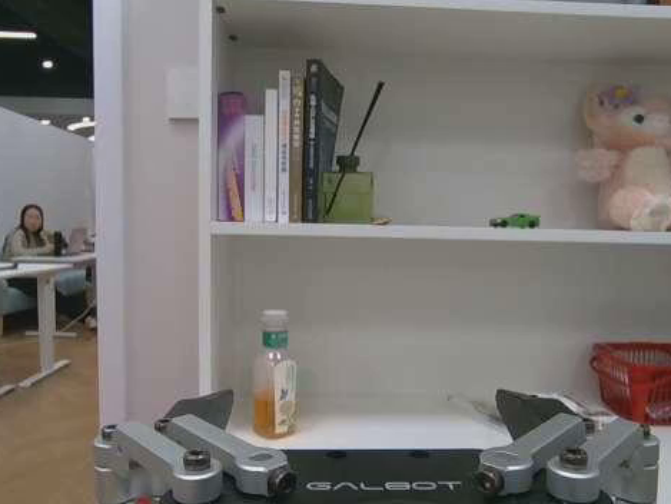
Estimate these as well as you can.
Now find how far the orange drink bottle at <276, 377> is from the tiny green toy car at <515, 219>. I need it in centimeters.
around 46.4 cm
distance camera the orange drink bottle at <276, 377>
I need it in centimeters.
around 88.2 cm
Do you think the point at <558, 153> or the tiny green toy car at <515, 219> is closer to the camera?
the tiny green toy car at <515, 219>
